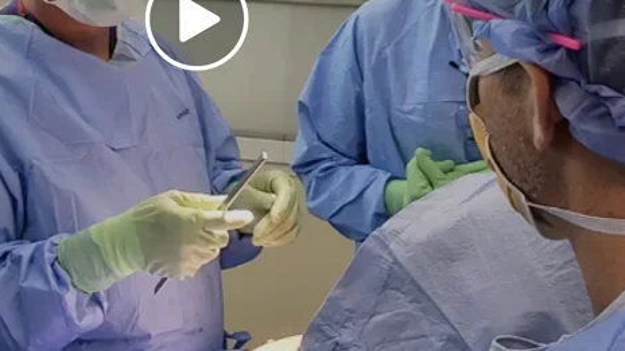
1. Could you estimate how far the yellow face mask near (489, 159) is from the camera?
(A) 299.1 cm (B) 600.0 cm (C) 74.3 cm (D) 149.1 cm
D
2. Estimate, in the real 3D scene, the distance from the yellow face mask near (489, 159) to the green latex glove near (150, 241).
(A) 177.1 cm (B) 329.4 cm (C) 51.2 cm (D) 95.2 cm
C
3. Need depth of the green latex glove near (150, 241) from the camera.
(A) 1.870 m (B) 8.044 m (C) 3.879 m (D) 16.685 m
A
